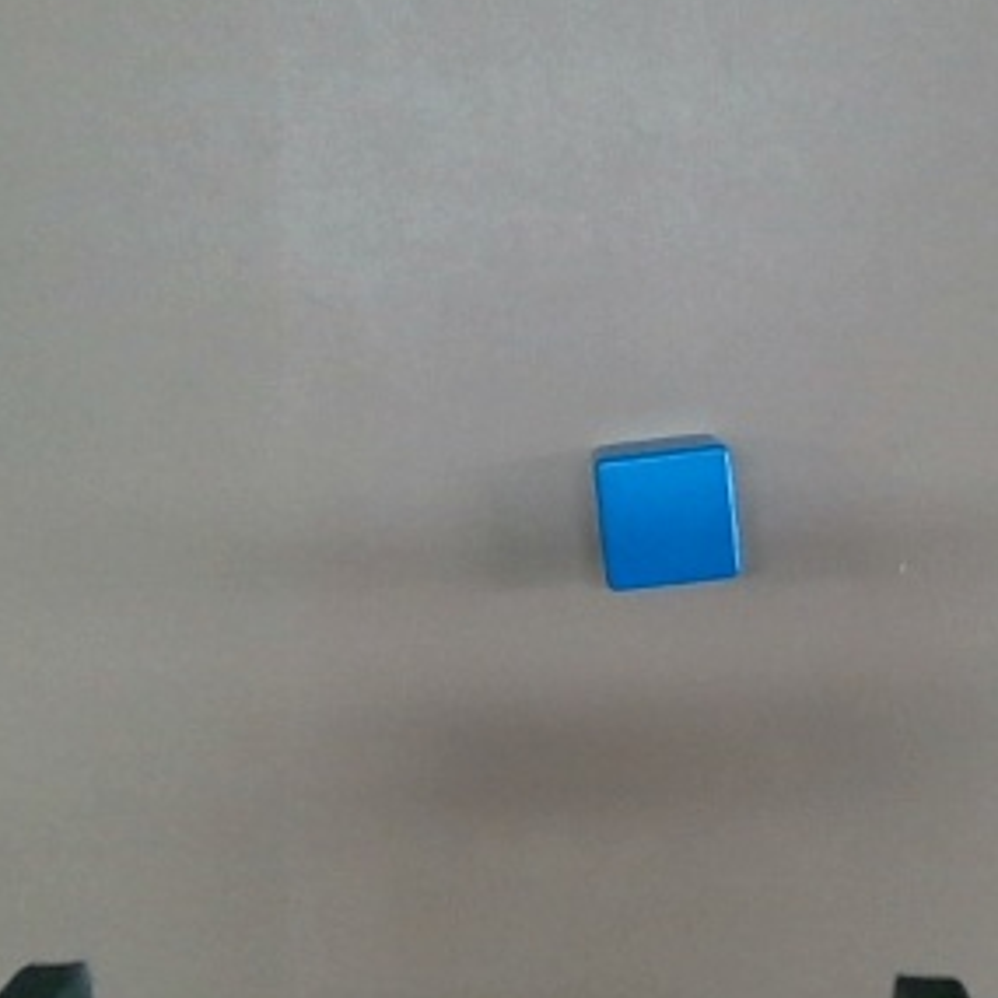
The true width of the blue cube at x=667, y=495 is 5.0 centimeters.
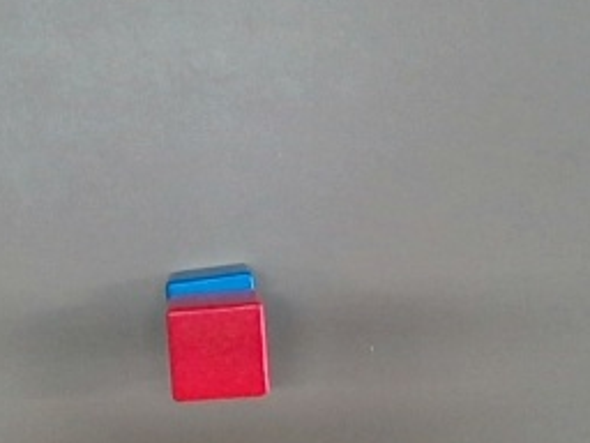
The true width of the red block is 5.1 centimeters.
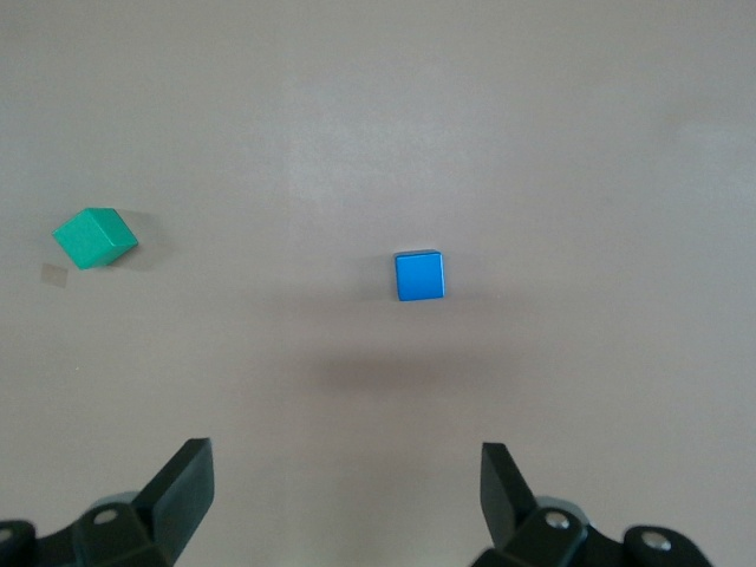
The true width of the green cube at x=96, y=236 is 6.6 centimeters.
